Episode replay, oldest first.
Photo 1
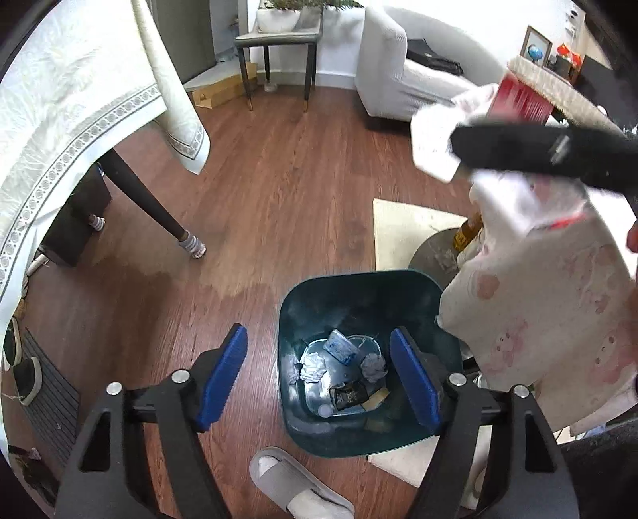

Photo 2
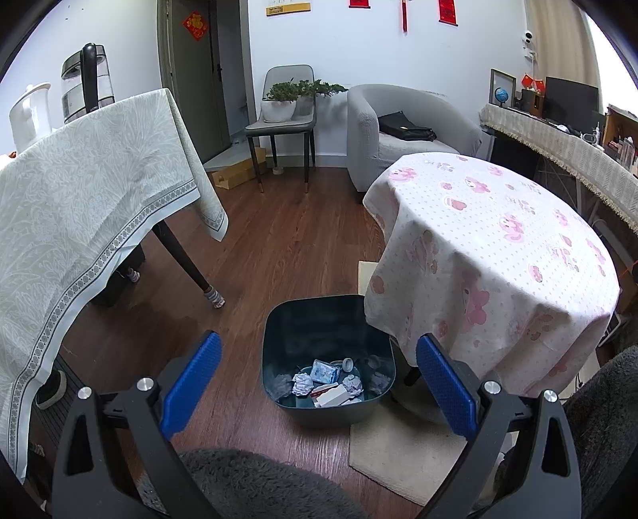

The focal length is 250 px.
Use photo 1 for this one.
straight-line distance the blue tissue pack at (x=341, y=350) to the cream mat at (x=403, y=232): 41.2 cm
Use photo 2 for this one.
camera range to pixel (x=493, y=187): 34.7 cm
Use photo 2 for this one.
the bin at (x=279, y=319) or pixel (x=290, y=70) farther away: Pixel (x=290, y=70)
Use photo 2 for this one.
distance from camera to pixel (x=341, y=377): 62.3 cm
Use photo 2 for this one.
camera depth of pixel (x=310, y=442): 49.9 cm
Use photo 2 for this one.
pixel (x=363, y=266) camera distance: 96.8 cm
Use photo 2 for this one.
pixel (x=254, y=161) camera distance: 140.2 cm
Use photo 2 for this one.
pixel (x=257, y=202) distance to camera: 142.3 cm
